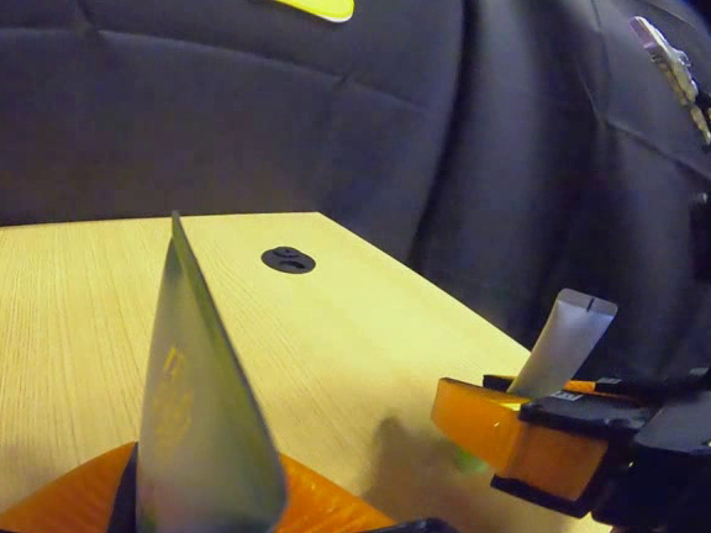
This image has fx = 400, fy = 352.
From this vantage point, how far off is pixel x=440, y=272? The camera is 31.3 inches from pixel x=440, y=272.
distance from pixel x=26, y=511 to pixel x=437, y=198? It's about 30.2 inches.
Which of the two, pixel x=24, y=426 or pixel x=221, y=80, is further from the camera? That would be pixel x=221, y=80.
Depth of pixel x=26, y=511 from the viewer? Around 2.2 inches.
